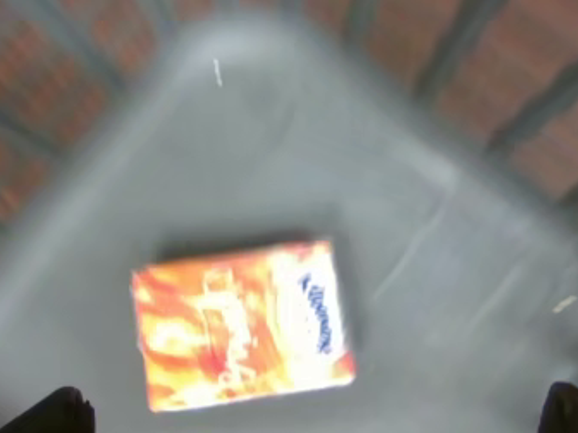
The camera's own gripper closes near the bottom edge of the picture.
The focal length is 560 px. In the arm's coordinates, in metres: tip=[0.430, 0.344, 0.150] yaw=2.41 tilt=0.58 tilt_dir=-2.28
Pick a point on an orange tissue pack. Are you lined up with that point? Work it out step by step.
Orange tissue pack: at (243, 337)
Spot straight below the gripper: (297, 349)
Offset right in the image: about -0.020 m
Offset up in the image: about 0.005 m
Image right, in the arm's axes = (cos(yaw), sin(yaw)) = (cos(2.41), sin(2.41)) = (-0.744, 0.668)
Image up, in the arm's axes = (-sin(yaw), cos(yaw)) = (-0.668, -0.744)
Move = offset right * image right + offset up * image up = -0.020 * (-0.744, 0.668) + 0.005 * (-0.668, -0.744) = (0.012, -0.017) m
Goal = tip + move = (0.430, 0.344) + (0.012, -0.017) = (0.442, 0.327) m
Length of the move = sqrt(0.012^2 + (-0.017)^2) = 0.021 m
Lined up (within 0.02 m)? 0.021 >= 0.02, so no
